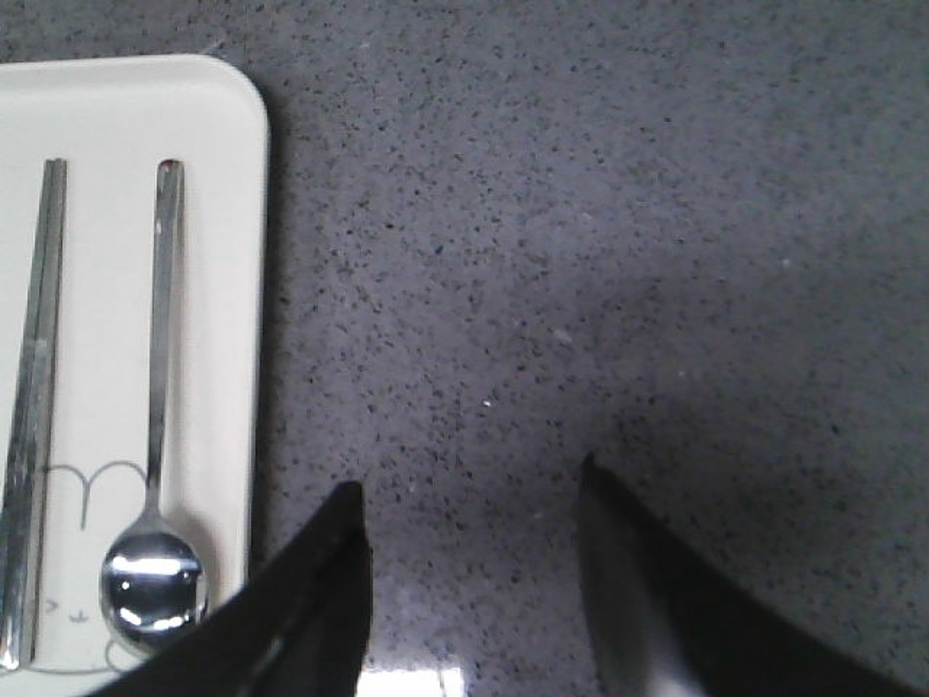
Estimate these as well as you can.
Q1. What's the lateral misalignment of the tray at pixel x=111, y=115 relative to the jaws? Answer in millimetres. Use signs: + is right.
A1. -146

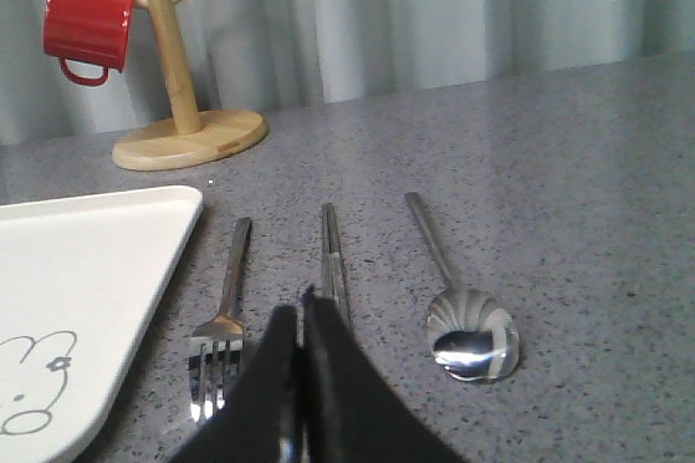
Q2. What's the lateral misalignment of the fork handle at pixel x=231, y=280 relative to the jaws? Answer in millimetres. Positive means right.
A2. -38

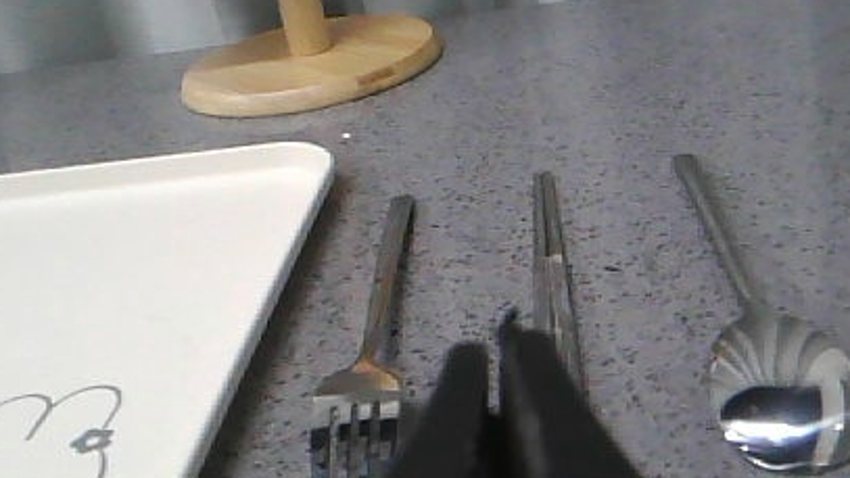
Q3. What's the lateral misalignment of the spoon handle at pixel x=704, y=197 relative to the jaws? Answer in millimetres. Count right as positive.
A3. +76

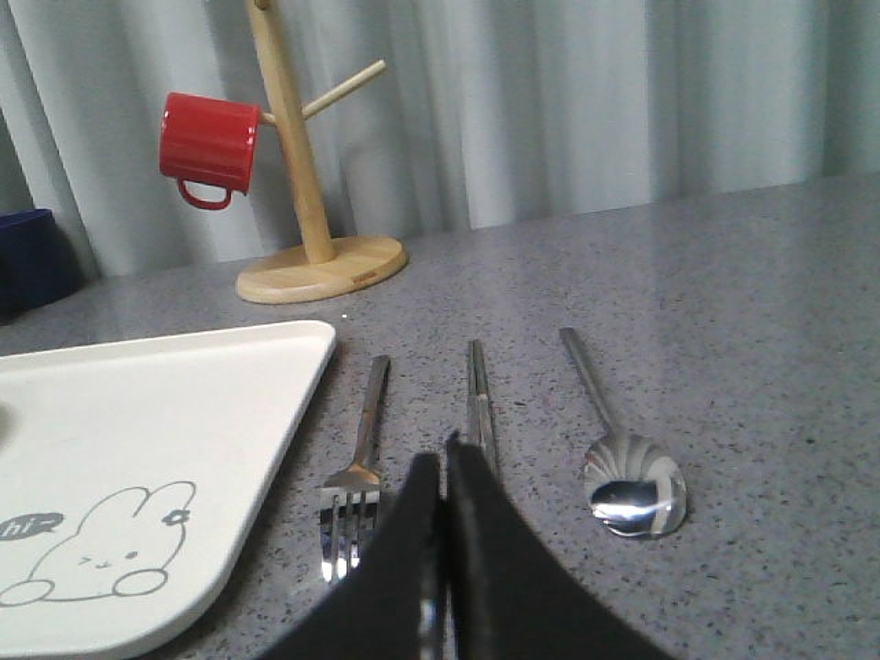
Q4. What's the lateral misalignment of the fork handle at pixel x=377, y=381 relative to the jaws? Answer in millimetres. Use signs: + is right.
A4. -38

